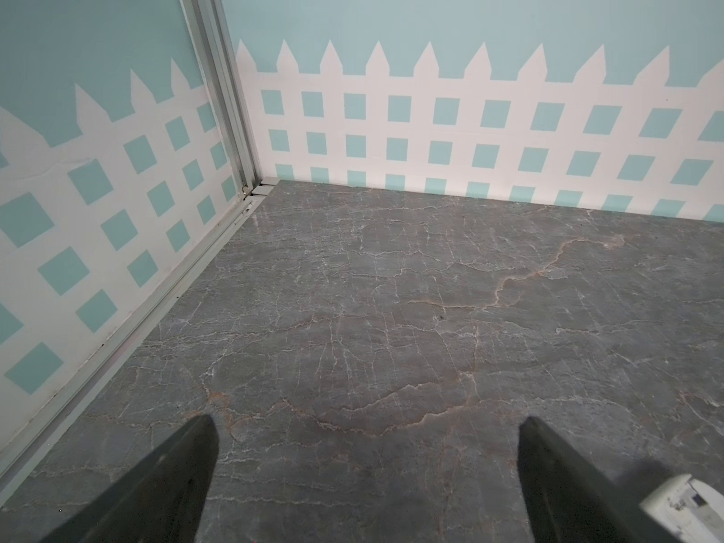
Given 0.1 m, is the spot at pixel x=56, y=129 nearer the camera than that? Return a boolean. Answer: false
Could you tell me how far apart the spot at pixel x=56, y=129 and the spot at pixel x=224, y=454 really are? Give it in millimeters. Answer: approx. 275 mm
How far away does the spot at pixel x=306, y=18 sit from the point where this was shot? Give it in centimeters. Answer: approx. 35.6 cm
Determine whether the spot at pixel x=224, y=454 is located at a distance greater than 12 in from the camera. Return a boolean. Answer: false
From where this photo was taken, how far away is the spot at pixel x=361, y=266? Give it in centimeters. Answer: approx. 31.4 cm
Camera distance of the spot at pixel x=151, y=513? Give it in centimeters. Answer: approx. 7.2 cm
